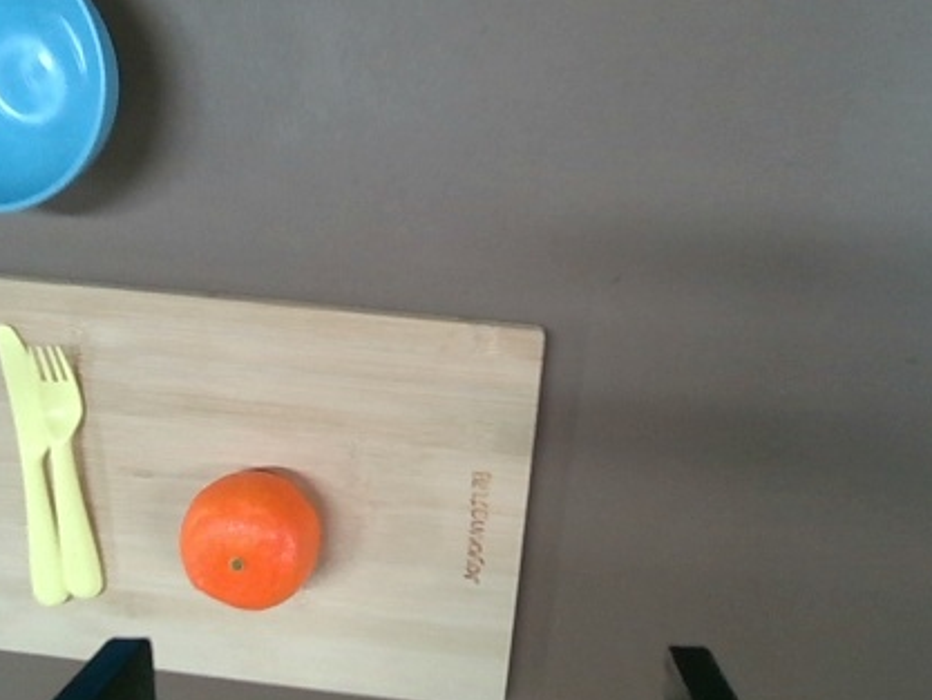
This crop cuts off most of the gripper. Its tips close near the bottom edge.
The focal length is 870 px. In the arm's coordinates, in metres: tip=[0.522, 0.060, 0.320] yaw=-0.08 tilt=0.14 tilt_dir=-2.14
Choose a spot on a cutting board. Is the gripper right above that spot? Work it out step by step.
Cutting board: at (401, 417)
Where the gripper would land: (485, 354)
Error right in the image ≈ -0.047 m
Error up in the image ≈ -0.036 m
Image right, in the arm's axes = (cos(yaw), sin(yaw)) = (cos(-0.08), sin(-0.08)) = (0.997, -0.080)
Image up, in the arm's axes = (-sin(yaw), cos(yaw)) = (0.080, 0.997)
Move = error right × image right + error up × image up = -0.047 × (0.997, -0.080) + (-0.036) × (0.080, 0.997) = (-0.050, -0.032) m
Target = tip + move = (0.522, 0.060) + (-0.050, -0.032) = (0.472, 0.028) m
Length of the move = √((-0.050)² + (-0.032)²) = 0.059 m
Lined up (within 0.02 m)? 0.059 ≥ 0.02, so no
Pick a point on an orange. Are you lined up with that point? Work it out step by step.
Orange: at (251, 533)
Where the gripper would land: (485, 354)
Error right in the image ≈ -0.121 m
Error up in the image ≈ -0.084 m
Image right, in the arm's axes = (cos(yaw), sin(yaw)) = (cos(-0.08), sin(-0.08)) = (0.997, -0.080)
Image up, in the arm's axes = (-sin(yaw), cos(yaw)) = (0.080, 0.997)
Move = error right × image right + error up × image up = -0.121 × (0.997, -0.080) + (-0.084) × (0.080, 0.997) = (-0.127, -0.074) m
Target = tip + move = (0.522, 0.060) + (-0.127, -0.074) = (0.395, -0.014) m
Length of the move = √((-0.127)² + (-0.074)²) = 0.147 m
Lined up (within 0.02 m)? 0.147 ≥ 0.02, so no
